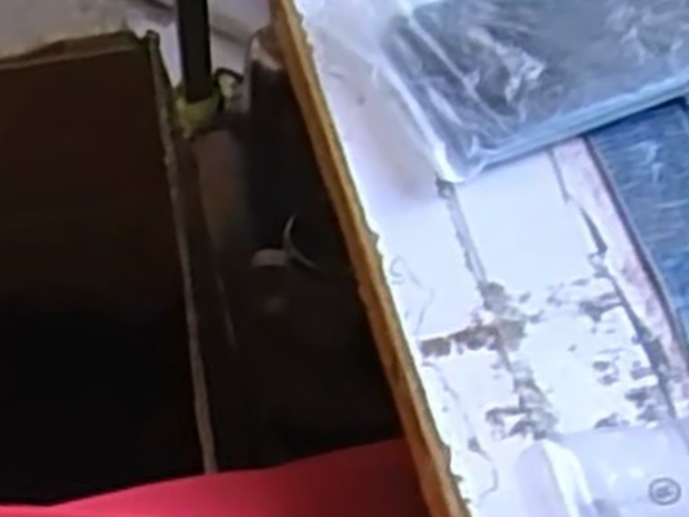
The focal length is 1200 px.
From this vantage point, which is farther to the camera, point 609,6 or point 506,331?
point 609,6

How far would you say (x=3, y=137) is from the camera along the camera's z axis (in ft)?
3.123

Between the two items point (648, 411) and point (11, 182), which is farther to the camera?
point (11, 182)

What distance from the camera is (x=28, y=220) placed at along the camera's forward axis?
100.9 cm

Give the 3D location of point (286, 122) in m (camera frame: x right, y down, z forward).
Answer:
(-0.045, -0.106, 0.940)

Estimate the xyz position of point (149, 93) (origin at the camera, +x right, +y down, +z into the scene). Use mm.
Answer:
(-150, -127, 924)

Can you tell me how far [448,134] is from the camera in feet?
1.382

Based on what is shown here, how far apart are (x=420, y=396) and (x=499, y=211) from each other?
81 millimetres

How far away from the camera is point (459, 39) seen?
1.455 feet

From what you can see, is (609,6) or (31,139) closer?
(609,6)

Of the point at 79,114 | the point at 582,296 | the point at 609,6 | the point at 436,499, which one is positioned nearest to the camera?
the point at 436,499

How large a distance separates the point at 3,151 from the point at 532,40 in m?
0.617

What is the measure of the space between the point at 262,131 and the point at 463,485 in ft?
2.128

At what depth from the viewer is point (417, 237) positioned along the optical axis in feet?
1.340

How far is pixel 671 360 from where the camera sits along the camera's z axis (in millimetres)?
384

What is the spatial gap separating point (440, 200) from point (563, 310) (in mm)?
58

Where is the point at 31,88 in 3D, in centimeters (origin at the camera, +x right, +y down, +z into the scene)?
(-23.8, -12.9, 91.4)

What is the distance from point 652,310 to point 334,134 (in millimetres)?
129

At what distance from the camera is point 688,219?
16.39 inches

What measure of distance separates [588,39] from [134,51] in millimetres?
515

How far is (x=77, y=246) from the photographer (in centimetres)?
103.6

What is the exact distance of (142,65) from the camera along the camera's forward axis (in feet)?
2.967

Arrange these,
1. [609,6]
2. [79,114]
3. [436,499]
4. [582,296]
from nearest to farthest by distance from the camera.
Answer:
[436,499], [582,296], [609,6], [79,114]
